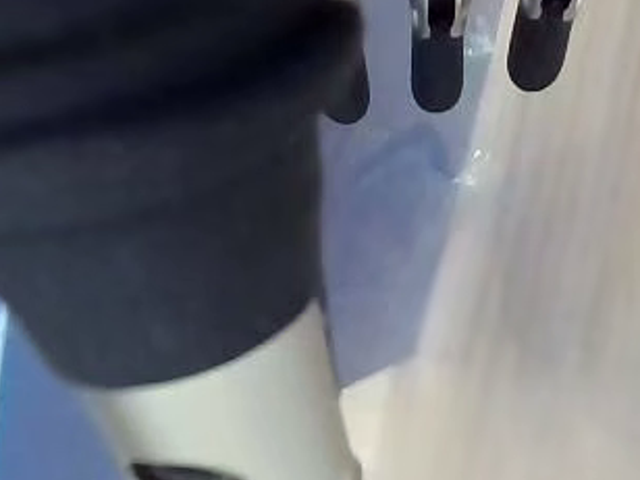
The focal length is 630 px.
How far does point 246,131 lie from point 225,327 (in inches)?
0.69

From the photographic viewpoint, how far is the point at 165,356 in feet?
0.18

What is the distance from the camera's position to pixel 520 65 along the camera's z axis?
0.15m

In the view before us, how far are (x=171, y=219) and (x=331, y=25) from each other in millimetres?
21

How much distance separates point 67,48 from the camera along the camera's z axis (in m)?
0.05

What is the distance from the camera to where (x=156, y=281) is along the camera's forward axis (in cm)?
5.4

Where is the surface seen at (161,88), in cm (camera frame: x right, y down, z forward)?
(-1.2, -1.1, 4.8)

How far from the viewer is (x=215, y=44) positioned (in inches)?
1.93

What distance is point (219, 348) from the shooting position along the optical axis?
57 mm

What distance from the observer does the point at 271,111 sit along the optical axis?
0.168 ft

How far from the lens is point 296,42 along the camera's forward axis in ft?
0.17

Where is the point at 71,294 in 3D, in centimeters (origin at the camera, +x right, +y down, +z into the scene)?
(-2.1, 0.5, 5.4)

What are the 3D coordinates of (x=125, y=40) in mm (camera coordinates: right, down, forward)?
(-14, -14, 47)

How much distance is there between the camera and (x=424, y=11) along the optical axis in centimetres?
14.2
